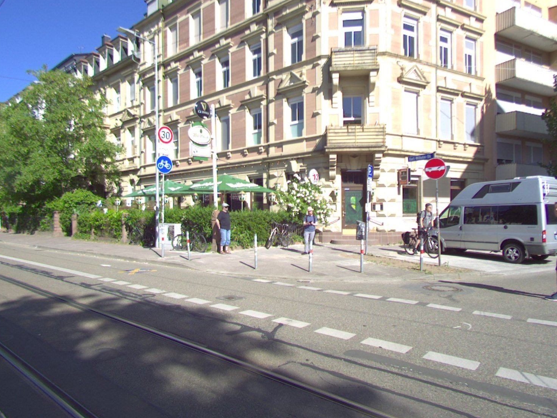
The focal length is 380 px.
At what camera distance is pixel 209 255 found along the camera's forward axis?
44.2 feet

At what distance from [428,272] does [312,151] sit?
9281 mm

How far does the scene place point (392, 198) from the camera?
694 inches

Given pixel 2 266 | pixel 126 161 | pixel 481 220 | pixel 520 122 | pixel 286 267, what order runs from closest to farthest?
pixel 286 267, pixel 2 266, pixel 481 220, pixel 520 122, pixel 126 161

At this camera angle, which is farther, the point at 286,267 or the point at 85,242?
the point at 85,242

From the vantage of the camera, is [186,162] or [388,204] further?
[186,162]

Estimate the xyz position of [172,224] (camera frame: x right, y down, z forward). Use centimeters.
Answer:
(-438, 64, 1550)

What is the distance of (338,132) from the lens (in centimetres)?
1670

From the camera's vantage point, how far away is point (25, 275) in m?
9.99

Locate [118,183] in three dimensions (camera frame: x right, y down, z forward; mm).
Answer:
(-12557, -1962, 29330)

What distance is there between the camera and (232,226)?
46.9 feet

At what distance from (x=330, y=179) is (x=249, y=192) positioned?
12.7 ft

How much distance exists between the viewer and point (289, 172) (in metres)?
19.1

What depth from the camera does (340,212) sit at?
1776 cm

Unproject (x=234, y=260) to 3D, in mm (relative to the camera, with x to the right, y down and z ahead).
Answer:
(-1450, 1630, 12206)

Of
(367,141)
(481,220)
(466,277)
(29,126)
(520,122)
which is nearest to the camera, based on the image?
(466,277)

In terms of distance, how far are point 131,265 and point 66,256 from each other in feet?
16.7

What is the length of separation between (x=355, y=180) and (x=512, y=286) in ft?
43.2

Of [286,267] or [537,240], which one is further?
[537,240]

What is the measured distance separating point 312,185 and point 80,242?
1398 cm

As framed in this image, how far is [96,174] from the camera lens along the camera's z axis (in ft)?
91.6

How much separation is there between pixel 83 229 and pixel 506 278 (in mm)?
20956

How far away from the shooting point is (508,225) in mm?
12621
